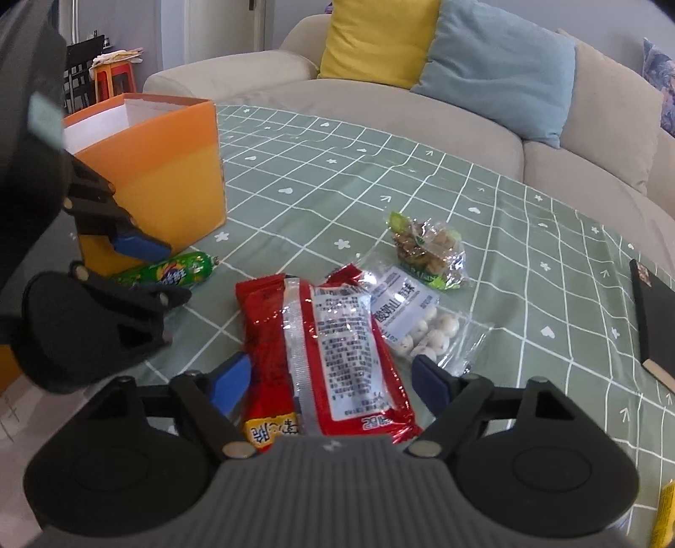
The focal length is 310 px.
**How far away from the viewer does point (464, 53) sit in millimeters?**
637 mm

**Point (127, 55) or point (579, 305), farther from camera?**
point (127, 55)

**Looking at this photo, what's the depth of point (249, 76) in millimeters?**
767 mm

